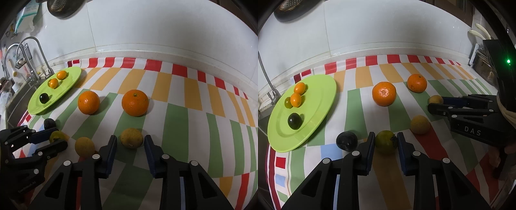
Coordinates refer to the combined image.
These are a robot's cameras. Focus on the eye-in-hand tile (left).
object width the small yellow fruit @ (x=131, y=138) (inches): 1
